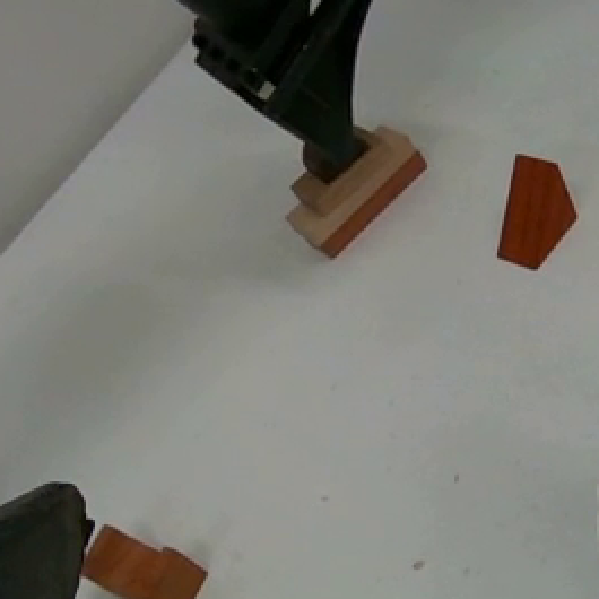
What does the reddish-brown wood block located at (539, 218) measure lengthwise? 5.7 cm.
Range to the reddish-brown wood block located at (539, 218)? 48.4 cm.
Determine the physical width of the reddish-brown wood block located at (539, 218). 3.6 cm.
